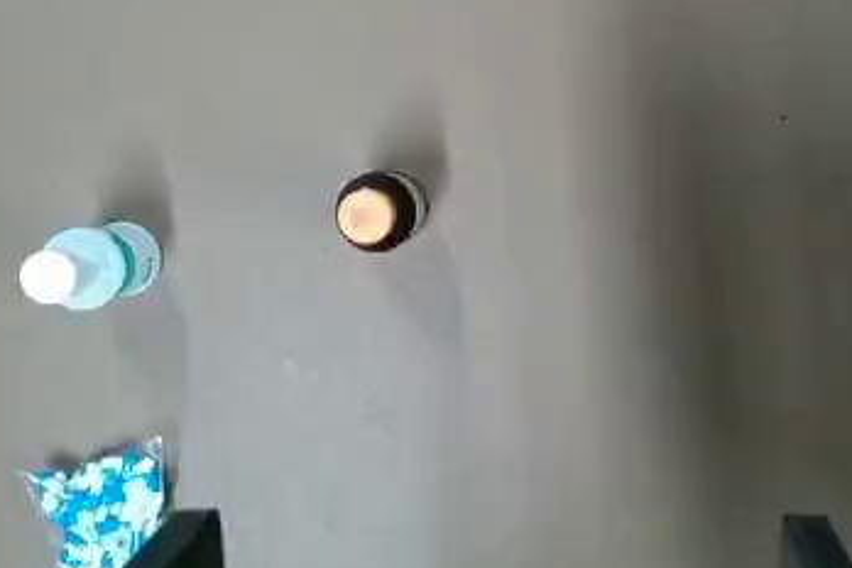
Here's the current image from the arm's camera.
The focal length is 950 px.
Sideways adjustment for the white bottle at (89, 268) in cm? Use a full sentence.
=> The sideways correction needed to align the end effector with the white bottle at (89, 268) is 25.3 cm left.
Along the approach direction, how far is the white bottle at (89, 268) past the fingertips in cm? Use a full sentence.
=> In the gripper's forward direction, the gap from the tips to the white bottle at (89, 268) measures 35.6 cm.
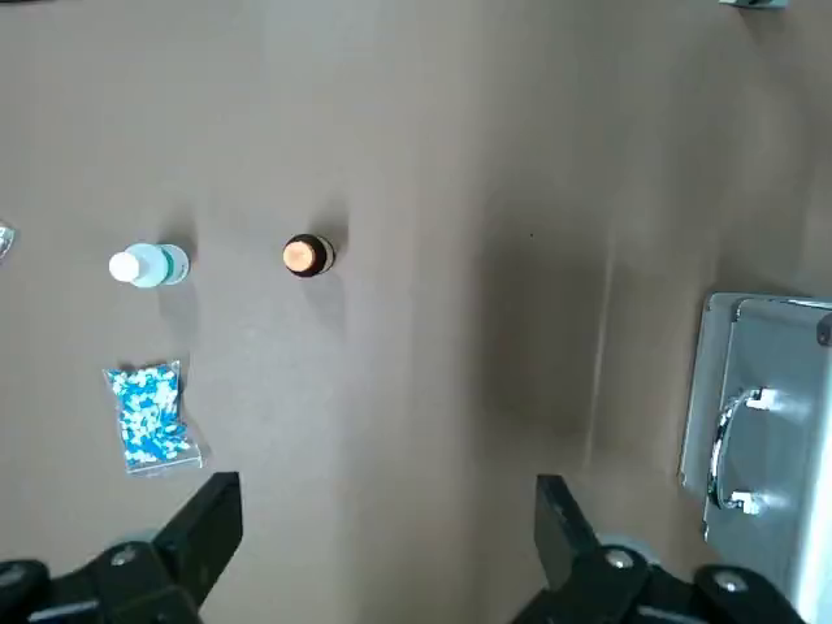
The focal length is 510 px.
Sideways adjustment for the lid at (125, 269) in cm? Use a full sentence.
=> The sideways correction needed to align the end effector with the lid at (125, 269) is 28.4 cm left.
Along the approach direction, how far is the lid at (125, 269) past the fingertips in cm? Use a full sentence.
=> In the gripper's forward direction, the gap from the tips to the lid at (125, 269) measures 33.8 cm.
